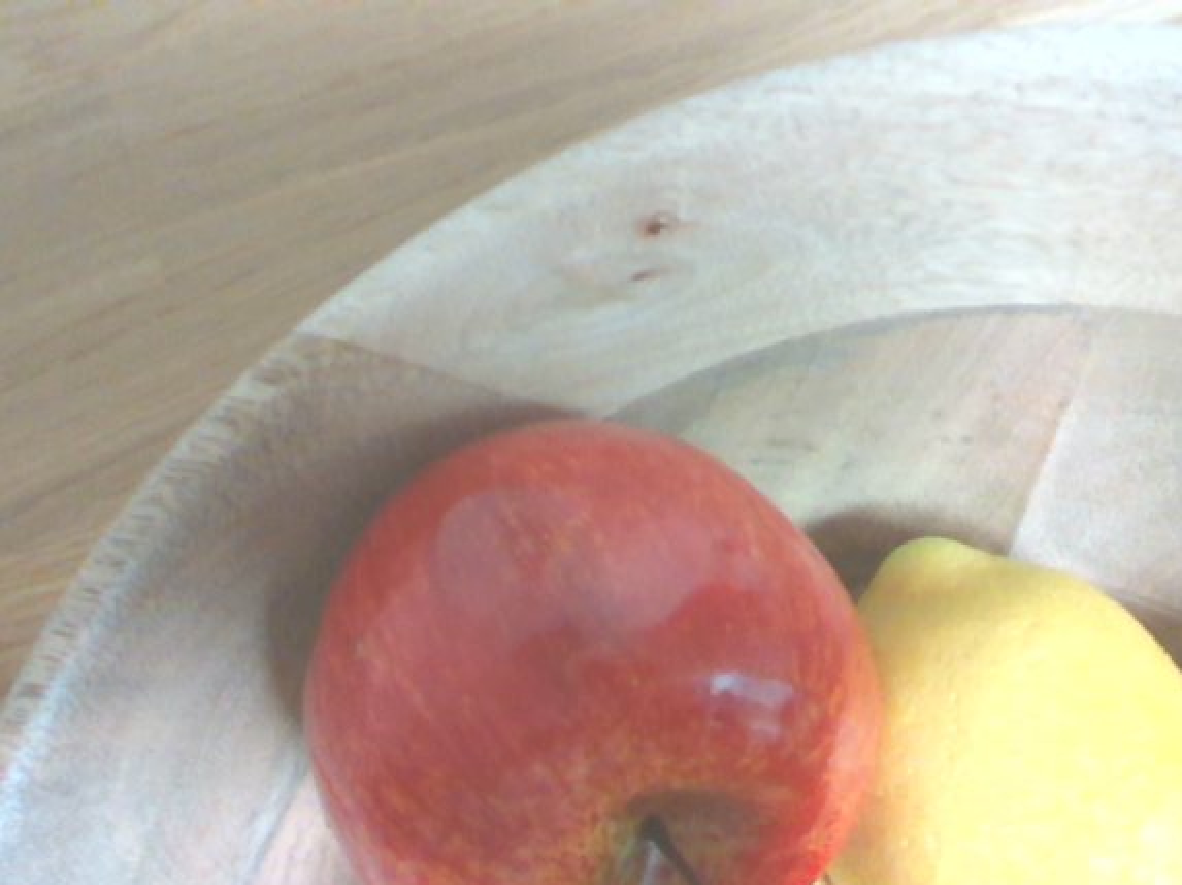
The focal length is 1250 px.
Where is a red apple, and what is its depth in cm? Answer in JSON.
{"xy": [593, 692], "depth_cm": 14.4}
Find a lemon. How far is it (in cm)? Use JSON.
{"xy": [1042, 840], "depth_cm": 17.4}
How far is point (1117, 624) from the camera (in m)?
0.190
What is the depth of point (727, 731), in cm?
14.9
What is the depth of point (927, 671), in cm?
18.3
